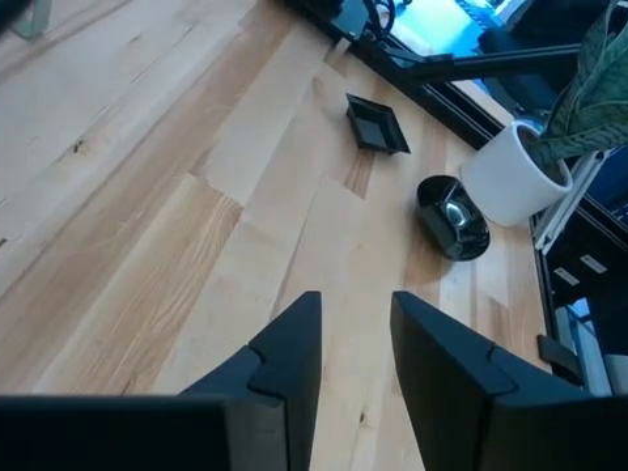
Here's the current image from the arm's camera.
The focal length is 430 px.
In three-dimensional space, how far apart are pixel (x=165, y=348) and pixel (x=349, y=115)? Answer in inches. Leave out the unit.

11.3

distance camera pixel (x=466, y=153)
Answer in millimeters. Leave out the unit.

526

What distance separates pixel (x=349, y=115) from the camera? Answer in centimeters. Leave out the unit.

41.7

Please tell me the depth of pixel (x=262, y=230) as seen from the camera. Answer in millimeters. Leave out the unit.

290

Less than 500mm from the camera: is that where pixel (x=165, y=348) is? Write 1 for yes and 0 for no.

1

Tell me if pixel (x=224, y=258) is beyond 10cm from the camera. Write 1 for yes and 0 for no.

1

